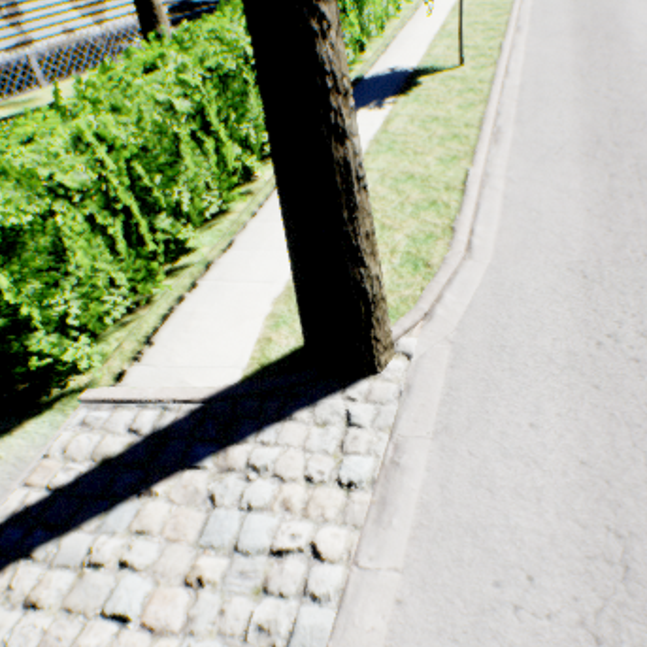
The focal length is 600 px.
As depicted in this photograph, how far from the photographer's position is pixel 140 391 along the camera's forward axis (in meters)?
6.31

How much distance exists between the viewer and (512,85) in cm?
1314

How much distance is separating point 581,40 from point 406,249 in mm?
10833

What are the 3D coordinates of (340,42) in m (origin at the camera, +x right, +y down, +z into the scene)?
(0.14, -2.03, 4.65)

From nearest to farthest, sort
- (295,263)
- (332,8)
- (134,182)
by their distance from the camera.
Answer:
1. (332,8)
2. (295,263)
3. (134,182)

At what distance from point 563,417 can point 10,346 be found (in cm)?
537

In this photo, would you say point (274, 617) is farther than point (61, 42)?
No

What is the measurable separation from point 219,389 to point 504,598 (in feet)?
11.1

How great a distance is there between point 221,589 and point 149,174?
17.5 ft

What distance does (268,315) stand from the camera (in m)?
7.07

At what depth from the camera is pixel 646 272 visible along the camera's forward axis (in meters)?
6.76

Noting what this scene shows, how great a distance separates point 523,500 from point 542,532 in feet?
1.02

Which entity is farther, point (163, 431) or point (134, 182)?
point (134, 182)

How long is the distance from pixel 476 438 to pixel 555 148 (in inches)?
267

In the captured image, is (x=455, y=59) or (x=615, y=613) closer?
(x=615, y=613)

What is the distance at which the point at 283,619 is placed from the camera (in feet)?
13.1

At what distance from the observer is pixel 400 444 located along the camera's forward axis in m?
5.19

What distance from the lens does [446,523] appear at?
443cm

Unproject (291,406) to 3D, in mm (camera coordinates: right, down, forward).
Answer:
(-299, 827, 5788)

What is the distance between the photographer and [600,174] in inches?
355

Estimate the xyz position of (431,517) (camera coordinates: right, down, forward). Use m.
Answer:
(0.83, 1.52, 4.50)

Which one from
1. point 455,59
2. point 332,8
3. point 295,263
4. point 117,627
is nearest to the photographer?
point 117,627

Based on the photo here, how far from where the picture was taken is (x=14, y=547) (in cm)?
496
